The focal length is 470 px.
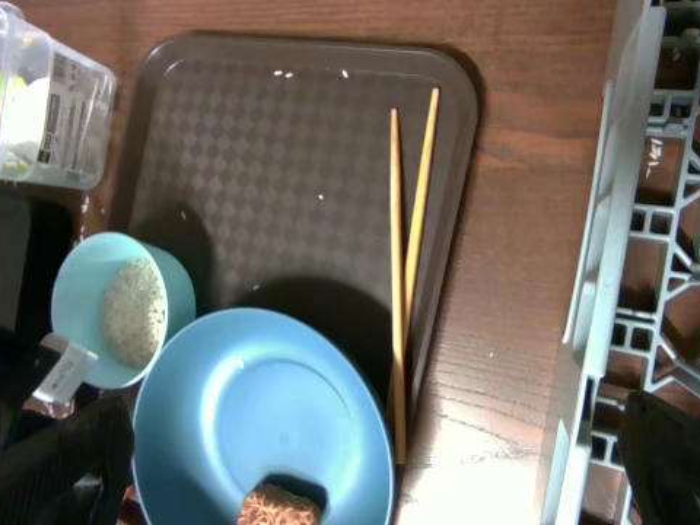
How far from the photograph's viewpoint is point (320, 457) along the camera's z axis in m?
0.347

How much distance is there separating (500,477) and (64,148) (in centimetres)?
42.1

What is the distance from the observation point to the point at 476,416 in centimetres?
30.9

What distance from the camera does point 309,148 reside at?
0.361 meters

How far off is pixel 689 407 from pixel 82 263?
442mm

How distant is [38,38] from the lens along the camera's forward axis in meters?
0.370

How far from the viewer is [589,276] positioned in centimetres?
22.9

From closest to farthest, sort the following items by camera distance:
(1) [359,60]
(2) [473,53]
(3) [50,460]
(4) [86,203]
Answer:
(3) [50,460] → (2) [473,53] → (1) [359,60] → (4) [86,203]

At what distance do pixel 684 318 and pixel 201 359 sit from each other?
322 mm

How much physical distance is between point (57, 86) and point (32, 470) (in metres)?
0.407

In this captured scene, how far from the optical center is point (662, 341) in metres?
0.252

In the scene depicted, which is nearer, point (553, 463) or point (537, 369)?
point (553, 463)

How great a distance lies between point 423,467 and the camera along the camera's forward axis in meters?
0.322

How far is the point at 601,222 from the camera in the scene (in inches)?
8.87

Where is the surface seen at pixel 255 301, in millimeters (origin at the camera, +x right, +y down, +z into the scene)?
(-73, 30, 374)

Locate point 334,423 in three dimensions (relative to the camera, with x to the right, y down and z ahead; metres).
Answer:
(-0.011, 0.116, 0.343)

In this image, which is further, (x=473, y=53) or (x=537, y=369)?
(x=473, y=53)

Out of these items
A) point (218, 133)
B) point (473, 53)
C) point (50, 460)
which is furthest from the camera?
point (218, 133)

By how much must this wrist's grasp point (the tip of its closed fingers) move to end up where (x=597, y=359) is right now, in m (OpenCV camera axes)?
(0.098, 0.006, 0.097)

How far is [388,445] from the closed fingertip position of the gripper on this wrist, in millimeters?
201

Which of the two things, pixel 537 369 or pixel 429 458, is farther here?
pixel 429 458

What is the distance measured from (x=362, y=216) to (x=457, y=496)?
202 mm

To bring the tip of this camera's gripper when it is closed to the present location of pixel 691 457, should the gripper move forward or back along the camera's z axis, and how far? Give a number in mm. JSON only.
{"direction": "back", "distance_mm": 25}

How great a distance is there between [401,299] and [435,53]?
0.171 meters

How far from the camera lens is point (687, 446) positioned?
2.76 inches

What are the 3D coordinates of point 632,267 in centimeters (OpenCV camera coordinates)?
(16.7, 0.3, 26.9)

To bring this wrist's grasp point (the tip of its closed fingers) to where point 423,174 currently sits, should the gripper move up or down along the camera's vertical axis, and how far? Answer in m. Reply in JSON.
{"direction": "up", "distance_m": 0.095}
